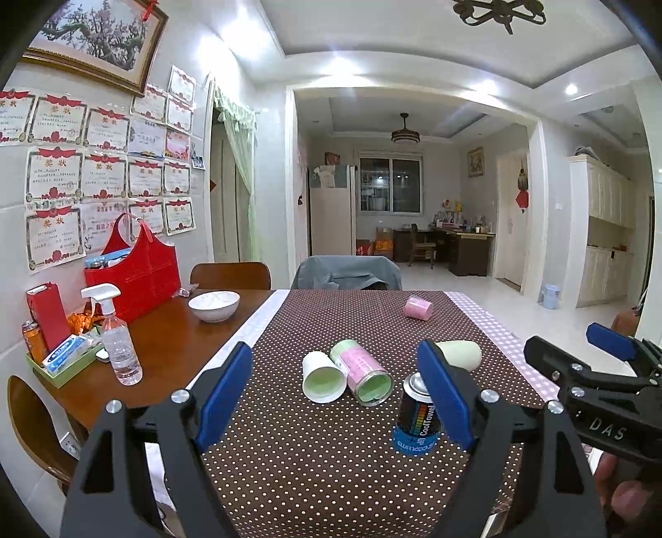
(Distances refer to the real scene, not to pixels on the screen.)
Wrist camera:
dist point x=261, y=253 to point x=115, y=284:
78.2 in
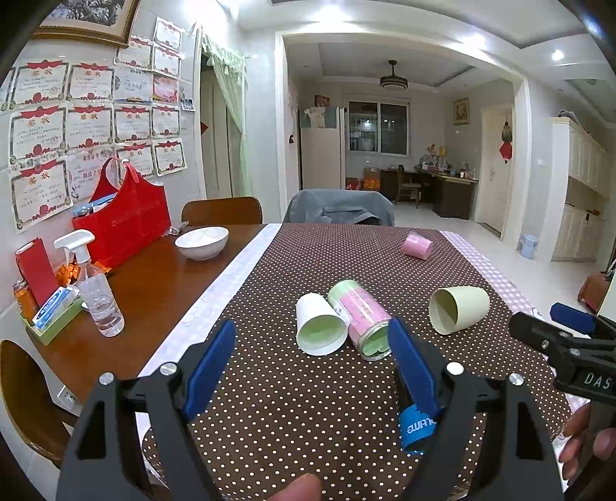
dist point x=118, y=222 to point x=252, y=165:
74.7 in
